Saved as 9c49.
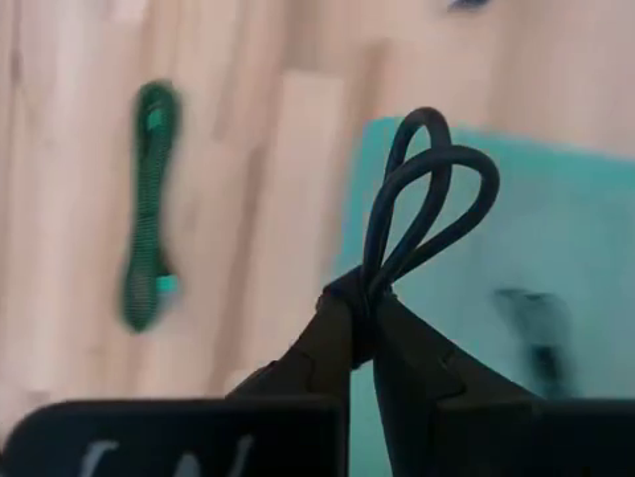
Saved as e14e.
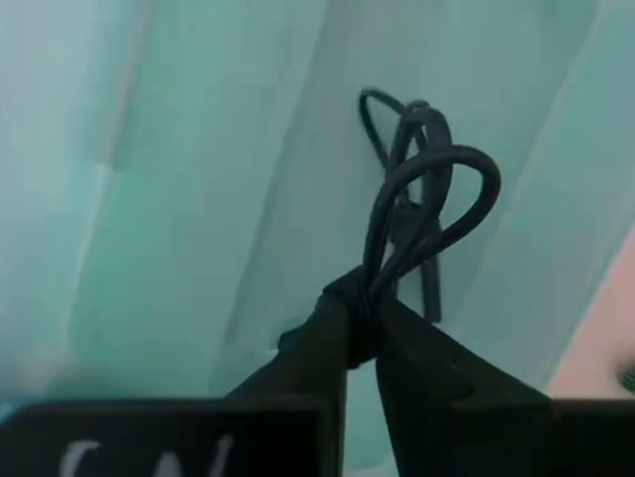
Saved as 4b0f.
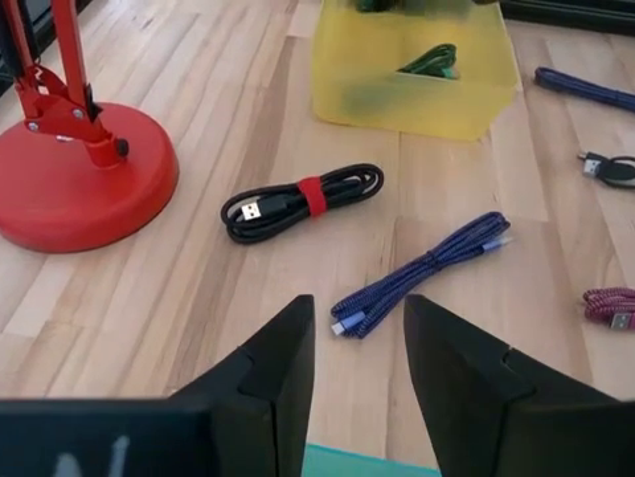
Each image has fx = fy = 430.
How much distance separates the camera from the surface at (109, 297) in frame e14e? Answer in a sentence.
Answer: Seen from the camera, the surface at (109, 297) in frame e14e lies at a depth of 19.9 cm.
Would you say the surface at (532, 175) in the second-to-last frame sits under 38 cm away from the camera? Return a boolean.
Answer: true
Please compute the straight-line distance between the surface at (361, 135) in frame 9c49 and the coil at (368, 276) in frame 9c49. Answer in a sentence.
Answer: The coil at (368, 276) in frame 9c49 lies at a distance from the surface at (361, 135) in frame 9c49 of about 18.4 cm.
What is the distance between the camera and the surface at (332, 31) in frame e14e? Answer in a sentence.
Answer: The picture puts the surface at (332, 31) in frame e14e at a depth of 17.0 cm.
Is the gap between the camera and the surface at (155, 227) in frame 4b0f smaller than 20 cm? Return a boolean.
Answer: false
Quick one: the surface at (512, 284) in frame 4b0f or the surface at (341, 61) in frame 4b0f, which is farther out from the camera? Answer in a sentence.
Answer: As for the surface at (341, 61) in frame 4b0f and the surface at (512, 284) in frame 4b0f, the farther away is the surface at (341, 61) in frame 4b0f.
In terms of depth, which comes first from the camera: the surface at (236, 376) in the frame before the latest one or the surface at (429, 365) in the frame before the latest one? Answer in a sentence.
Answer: Between the surface at (236, 376) in the frame before the latest one and the surface at (429, 365) in the frame before the latest one, the one more in the foreground is the surface at (429, 365) in the frame before the latest one.
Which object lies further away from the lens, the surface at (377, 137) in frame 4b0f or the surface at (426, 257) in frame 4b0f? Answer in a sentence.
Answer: Between the surface at (377, 137) in frame 4b0f and the surface at (426, 257) in frame 4b0f, the greater distance from the camera belongs to the surface at (377, 137) in frame 4b0f.
